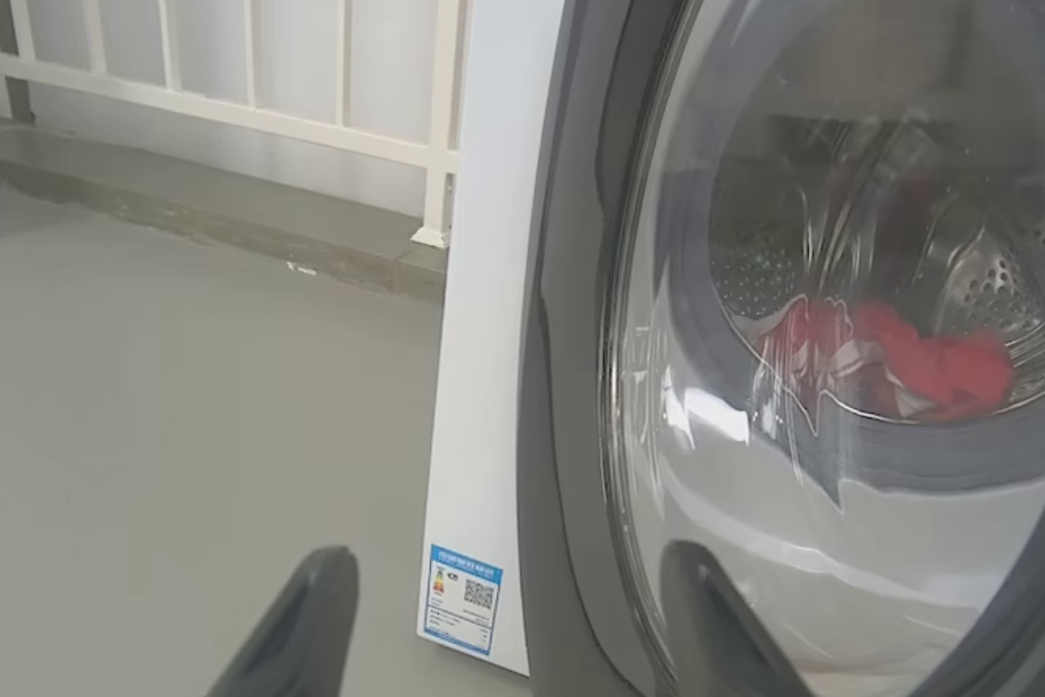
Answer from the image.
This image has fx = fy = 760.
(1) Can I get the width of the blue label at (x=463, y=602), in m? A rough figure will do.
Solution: Around 0.07 m
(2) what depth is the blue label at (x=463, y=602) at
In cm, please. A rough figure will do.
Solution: Around 69 cm
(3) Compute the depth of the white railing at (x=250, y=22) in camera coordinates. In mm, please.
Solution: Around 1265 mm
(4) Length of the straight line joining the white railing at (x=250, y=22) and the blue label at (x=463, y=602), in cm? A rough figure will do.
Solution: Around 110 cm
